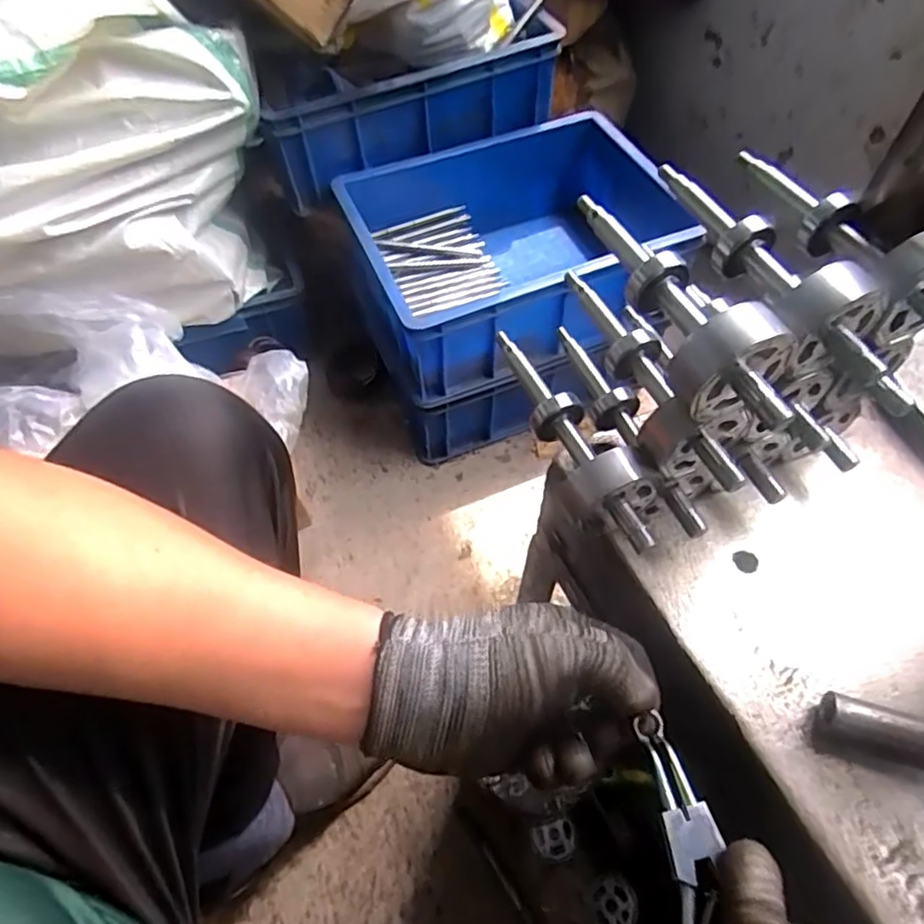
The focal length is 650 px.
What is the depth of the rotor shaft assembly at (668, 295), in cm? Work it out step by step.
Endpoints: (580, 197), (788, 426)
True size ≈ 14.6 cm
Size in the image = √((788 - 580)² + (426 - 197)²) = 309 px
Depth = focal length · true size / size in the image = 650 · 14.6 / 309 = 30.7 cm
